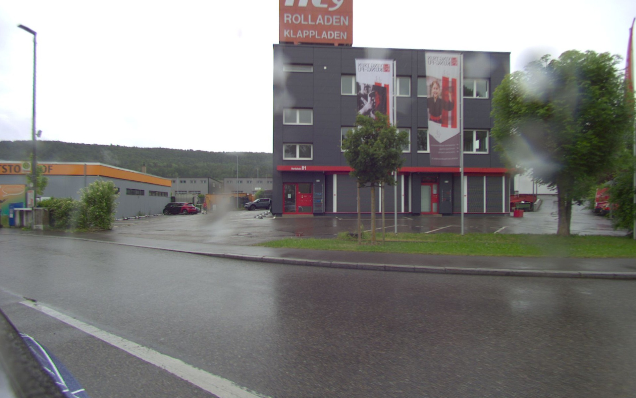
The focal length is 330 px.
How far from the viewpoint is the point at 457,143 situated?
40.1 ft

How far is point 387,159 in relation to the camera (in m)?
9.49

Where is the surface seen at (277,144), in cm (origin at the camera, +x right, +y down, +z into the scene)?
(-255, -372, 2380)

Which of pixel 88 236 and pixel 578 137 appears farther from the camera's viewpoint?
pixel 88 236

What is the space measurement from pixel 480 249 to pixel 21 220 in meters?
23.1

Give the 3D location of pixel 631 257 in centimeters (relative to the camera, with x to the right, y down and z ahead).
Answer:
(706, 128, 734)

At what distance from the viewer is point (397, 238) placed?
11.6m

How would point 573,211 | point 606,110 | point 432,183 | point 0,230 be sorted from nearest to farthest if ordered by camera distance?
1. point 606,110
2. point 573,211
3. point 0,230
4. point 432,183

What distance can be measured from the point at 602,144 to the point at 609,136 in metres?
0.31

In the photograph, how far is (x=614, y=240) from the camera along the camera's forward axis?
10.5 m

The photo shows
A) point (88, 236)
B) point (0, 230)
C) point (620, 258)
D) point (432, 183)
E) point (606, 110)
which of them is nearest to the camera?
point (620, 258)

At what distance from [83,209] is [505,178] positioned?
27.1m

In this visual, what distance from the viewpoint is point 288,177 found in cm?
2382

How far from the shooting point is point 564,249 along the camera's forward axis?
8536 millimetres

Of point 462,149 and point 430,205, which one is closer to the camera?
point 462,149

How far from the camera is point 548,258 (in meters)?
7.37

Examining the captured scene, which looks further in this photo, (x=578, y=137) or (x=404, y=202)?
(x=404, y=202)

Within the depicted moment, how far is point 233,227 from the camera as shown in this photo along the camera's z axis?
1815 cm

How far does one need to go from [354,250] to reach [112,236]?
1166 cm

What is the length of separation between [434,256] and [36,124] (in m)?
20.8

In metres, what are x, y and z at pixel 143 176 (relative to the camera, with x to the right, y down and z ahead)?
(-19.02, -2.33, 37.05)

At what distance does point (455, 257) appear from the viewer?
7470 millimetres

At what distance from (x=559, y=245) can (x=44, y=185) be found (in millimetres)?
27917
